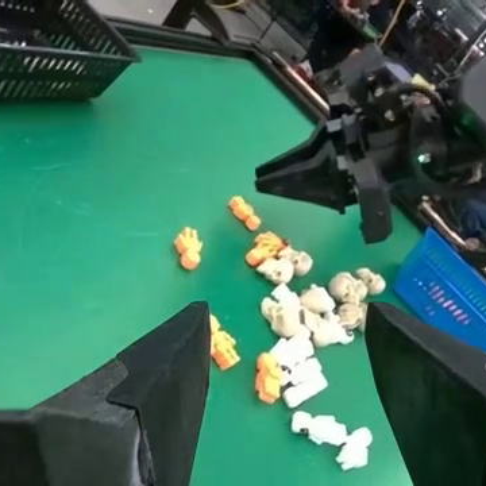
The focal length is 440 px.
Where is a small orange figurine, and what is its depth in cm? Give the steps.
Location: (266, 363)
Edges: (267, 354), (267, 402)
Size in the image = 402 - 354 = 48 px
Physical size ~ 3.0 cm
Distance from the camera = focal length * physical size / size in the image = 440 * 3.0 / 48 = 27.5 cm
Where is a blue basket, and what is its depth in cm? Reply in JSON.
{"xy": [452, 299], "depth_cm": 46.2}
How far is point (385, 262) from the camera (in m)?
0.551
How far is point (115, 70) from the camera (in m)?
0.344
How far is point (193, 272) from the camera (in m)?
0.309
